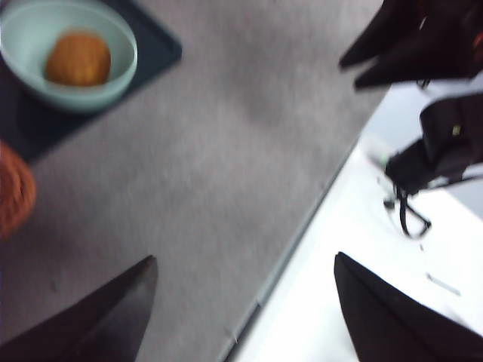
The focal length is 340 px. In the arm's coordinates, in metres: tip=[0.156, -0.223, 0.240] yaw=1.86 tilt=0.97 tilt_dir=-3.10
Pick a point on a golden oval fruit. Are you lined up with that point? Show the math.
Golden oval fruit: at (78, 59)
Going straight down, the gripper lands at: (164, 345)
Error right in the image ≈ -0.121 m
Error up in the image ≈ 0.242 m
Image right, in the arm's axes = (cos(yaw), sin(yaw)) = (cos(1.86), sin(1.86)) = (-0.285, 0.958)
Image up, in the arm's axes = (-sin(yaw), cos(yaw)) = (-0.958, -0.285)
Move = error right × image right + error up × image up = -0.121 × (-0.285, 0.958) + 0.242 × (-0.958, -0.285) = (-0.197, -0.185) m
Goal = tip + move = (0.156, -0.223) + (-0.197, -0.185) = (-0.041, -0.408) m
Distance to move = √((-0.197)² + (-0.185)²) = 0.270 m
Lined up (within 0.02 m)? 0.270 ≥ 0.02, so no
